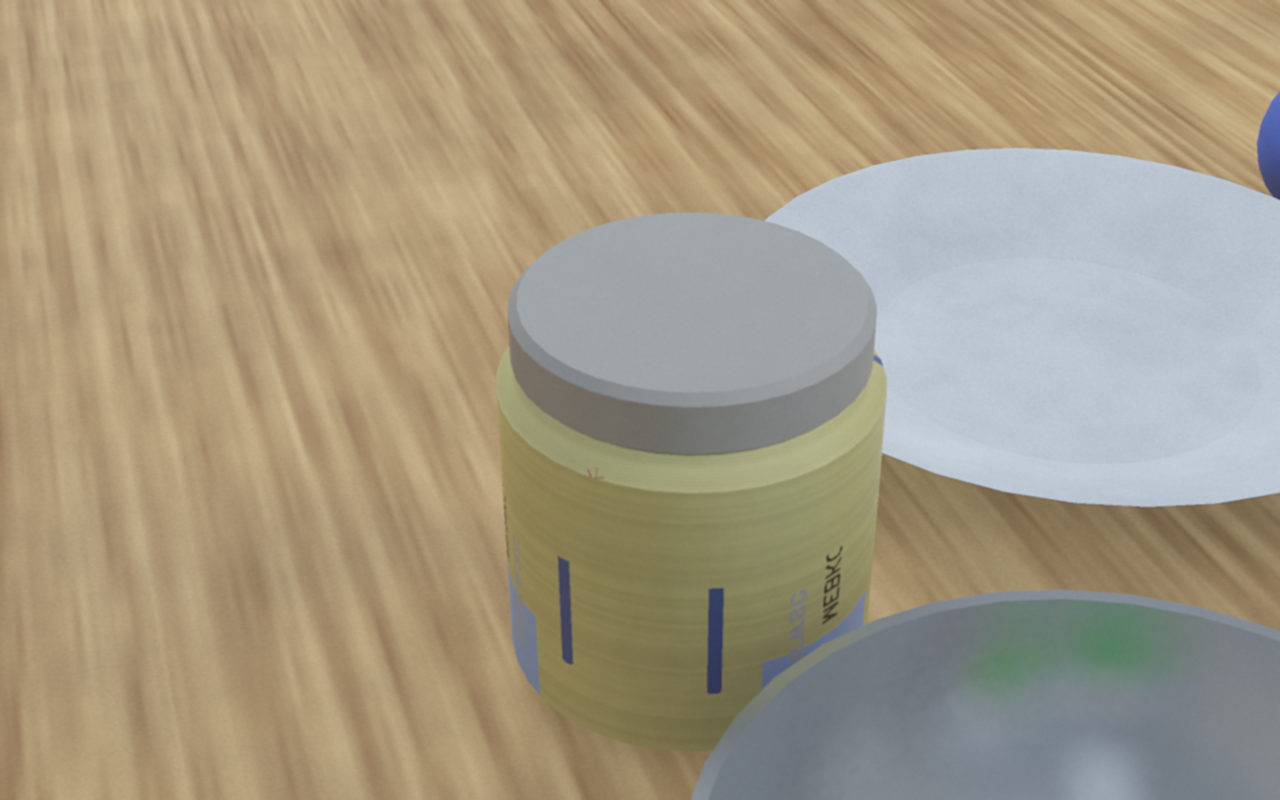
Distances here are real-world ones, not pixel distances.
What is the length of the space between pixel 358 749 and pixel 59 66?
16.52 inches

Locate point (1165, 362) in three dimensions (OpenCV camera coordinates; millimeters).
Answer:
(154, -11, 511)

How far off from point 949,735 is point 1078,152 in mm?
283

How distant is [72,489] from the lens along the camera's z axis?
471 mm

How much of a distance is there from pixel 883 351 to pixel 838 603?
15.7 cm

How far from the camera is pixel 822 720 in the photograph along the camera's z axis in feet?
1.143

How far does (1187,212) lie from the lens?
56.3cm

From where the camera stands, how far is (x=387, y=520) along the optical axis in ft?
1.506

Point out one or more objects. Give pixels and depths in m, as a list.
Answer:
- jar (686,468): 0.342 m

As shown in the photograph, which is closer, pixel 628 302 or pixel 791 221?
pixel 628 302

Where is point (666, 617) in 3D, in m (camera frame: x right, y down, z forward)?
(0.005, 0.045, 0.360)

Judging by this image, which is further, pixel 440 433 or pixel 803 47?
pixel 803 47

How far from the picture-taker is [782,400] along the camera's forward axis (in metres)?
0.338

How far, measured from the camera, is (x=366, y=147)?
64.4cm

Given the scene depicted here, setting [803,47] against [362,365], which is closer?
[362,365]

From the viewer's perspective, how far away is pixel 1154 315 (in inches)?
21.00

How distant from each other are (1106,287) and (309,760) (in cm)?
29.5

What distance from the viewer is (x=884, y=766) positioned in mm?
355
